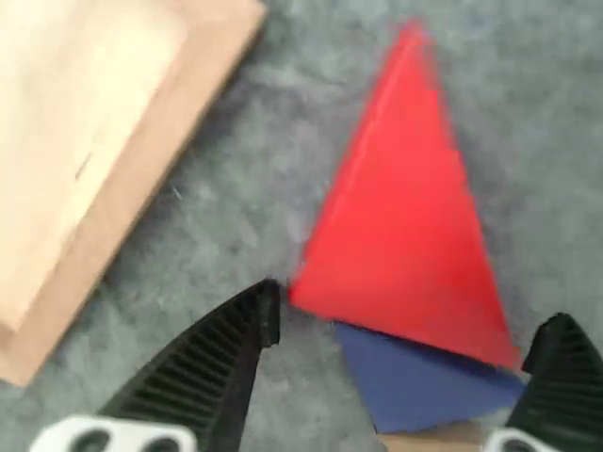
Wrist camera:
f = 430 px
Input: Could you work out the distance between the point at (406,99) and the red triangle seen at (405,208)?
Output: 2.8 centimetres.
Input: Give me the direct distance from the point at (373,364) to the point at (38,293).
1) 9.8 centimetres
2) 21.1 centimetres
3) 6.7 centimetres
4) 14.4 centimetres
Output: 1) 9.8 centimetres
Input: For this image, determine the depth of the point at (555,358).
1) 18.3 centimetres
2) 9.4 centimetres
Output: 2) 9.4 centimetres
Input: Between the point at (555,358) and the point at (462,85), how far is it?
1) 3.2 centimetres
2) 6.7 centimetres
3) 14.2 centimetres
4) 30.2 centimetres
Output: 2) 6.7 centimetres
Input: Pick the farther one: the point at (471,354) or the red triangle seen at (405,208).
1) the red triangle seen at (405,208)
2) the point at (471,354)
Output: 2) the point at (471,354)
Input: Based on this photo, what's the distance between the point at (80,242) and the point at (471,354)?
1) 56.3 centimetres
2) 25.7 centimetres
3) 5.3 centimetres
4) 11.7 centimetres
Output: 4) 11.7 centimetres
